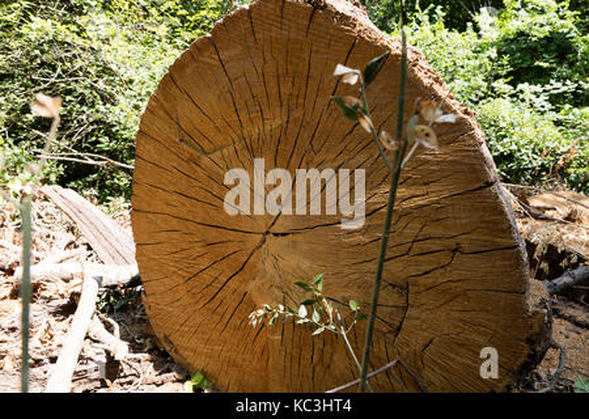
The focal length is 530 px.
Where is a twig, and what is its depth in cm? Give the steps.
Pixel: (26, 290)
Edge pixels: (24, 392), (26, 195)
Apparent span = √((26 - 24)² + (392 - 195)²) = 197 px
Actual span ≈ 25.0 cm
Distance from the camera = focal length · actual span / apparent span = 530 · 25.0 / 197 = 67.3 cm
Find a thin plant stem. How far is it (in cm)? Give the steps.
Pixel: (389, 215)
Edge pixels: (363, 390), (402, 21)
Apparent span = √((402 - 363)² + (390 - 21)²) = 371 px
Actual span ≈ 58.2 cm
Distance from the camera = focal length · actual span / apparent span = 530 · 58.2 / 371 = 83.1 cm
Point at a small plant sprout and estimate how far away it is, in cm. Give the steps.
Pixel: (26, 211)
Edge pixels: (21, 392), (42, 93)
Apparent span = √((42 - 21)² + (392 - 93)²) = 300 px
Actual span ≈ 37.9 cm
Distance from the camera = focal length · actual span / apparent span = 530 · 37.9 / 300 = 67.0 cm
